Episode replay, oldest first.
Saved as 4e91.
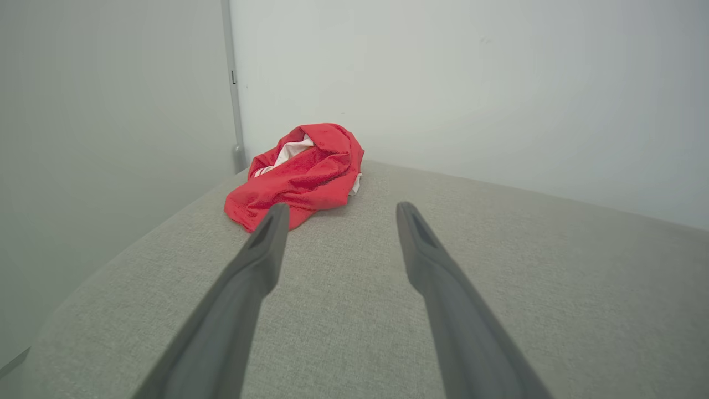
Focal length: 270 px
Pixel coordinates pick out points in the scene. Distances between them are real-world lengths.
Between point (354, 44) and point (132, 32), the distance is 469 millimetres.
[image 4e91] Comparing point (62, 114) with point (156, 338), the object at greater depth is point (62, 114).
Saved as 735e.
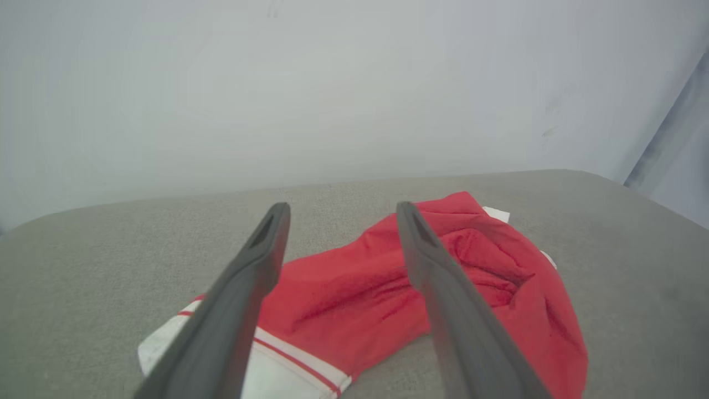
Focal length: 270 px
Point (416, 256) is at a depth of 81 millimetres.
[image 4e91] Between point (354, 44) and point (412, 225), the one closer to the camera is point (412, 225).
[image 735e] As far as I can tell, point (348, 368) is 192 millimetres from the camera.
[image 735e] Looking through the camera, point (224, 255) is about 299 millimetres away.
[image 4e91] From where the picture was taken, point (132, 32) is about 500 millimetres away.
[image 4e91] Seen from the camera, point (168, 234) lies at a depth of 330 millimetres.
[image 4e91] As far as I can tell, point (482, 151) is 689 millimetres from the camera.
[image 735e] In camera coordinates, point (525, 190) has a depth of 477 millimetres.
